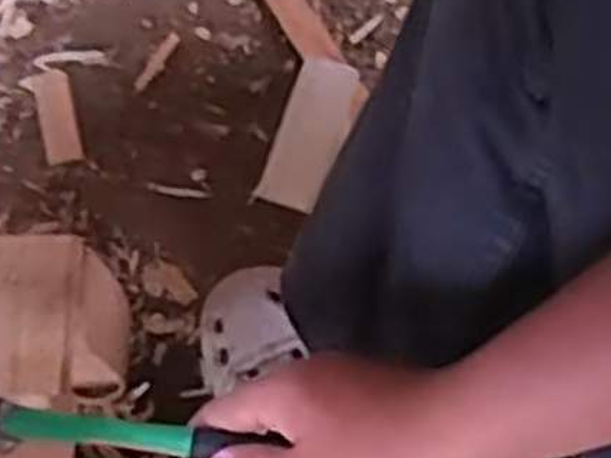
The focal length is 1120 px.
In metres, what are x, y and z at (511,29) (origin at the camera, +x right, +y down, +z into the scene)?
(0.086, -0.084, 0.467)

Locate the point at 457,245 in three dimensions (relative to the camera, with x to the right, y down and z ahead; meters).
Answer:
(0.070, 0.008, 0.515)

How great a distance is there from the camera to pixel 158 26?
2.802 feet

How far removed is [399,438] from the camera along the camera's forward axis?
1.470ft

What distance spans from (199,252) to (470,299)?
0.315 meters

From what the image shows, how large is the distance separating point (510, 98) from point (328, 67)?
1.041 ft

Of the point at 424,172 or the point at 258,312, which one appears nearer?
the point at 424,172

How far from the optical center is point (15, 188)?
0.831 metres

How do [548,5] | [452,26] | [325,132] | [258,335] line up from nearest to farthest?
[548,5] → [452,26] → [258,335] → [325,132]

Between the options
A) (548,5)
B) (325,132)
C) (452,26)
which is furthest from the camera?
(325,132)

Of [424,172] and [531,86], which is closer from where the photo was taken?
[531,86]

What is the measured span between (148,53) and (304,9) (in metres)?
0.123

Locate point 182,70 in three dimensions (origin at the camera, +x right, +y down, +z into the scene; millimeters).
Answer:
(-92, -119, 846)

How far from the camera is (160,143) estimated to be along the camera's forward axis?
82.7 centimetres

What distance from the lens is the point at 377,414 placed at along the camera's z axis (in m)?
0.455

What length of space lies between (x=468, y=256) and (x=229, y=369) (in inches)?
9.40

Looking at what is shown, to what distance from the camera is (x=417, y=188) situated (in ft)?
1.741

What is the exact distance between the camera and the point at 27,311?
64.3cm

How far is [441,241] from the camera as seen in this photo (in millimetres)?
522

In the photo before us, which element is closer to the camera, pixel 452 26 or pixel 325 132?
pixel 452 26

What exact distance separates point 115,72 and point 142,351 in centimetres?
22.3

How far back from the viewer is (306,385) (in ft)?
1.585

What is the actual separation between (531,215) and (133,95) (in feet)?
1.424
